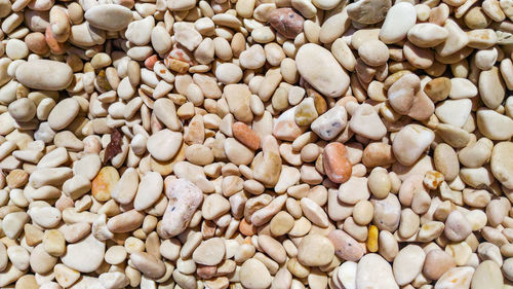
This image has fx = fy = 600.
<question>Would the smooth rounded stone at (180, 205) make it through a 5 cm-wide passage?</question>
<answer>Yep</answer>
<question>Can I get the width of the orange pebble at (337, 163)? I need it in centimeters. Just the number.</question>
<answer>1.7</answer>
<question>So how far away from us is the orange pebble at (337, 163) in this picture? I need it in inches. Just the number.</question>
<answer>16.2</answer>
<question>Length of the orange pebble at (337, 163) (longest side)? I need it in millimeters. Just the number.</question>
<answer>28</answer>
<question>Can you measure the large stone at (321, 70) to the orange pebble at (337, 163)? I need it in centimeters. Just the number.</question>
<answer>6.6</answer>
